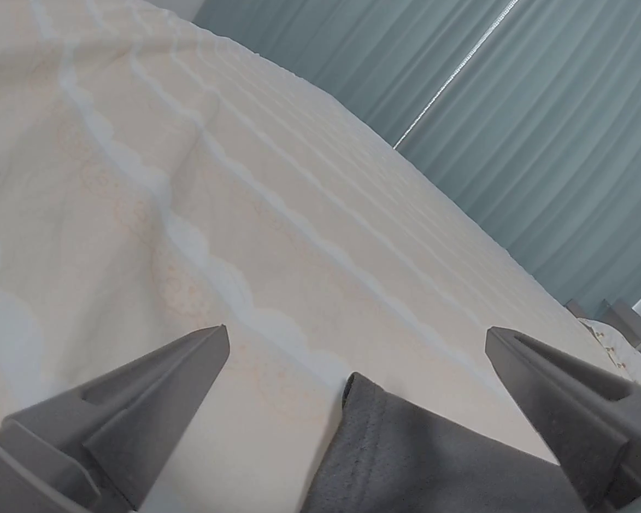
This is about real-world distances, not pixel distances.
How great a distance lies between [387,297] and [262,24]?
1.795 meters

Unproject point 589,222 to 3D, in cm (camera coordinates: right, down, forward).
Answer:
(134.4, -10.4, 104.8)

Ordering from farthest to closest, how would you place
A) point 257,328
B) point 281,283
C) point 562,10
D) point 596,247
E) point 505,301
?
point 596,247
point 562,10
point 505,301
point 281,283
point 257,328

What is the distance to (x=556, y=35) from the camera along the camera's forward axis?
0.781 meters

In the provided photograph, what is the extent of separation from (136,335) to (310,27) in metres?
1.674

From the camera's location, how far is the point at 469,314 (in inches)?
9.63

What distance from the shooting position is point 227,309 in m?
0.103

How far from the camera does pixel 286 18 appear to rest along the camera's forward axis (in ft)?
4.041

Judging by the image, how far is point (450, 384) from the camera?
0.150 meters

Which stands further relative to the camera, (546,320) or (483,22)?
(483,22)

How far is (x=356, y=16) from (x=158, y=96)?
1.473 meters

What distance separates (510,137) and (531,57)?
414 mm

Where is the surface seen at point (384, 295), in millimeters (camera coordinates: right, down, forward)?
(40, 25, 179)

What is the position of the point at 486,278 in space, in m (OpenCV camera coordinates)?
(0.254, 0.043, 0.400)

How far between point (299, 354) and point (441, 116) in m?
1.378

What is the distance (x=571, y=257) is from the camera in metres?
1.145

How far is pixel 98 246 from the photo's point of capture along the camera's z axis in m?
0.081

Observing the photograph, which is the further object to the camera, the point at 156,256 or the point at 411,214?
the point at 411,214

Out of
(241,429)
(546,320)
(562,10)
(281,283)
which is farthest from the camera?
(562,10)

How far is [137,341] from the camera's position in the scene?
0.243ft

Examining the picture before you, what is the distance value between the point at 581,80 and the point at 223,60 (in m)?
1.542

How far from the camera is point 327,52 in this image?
48.41 inches

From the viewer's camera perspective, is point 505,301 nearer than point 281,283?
No
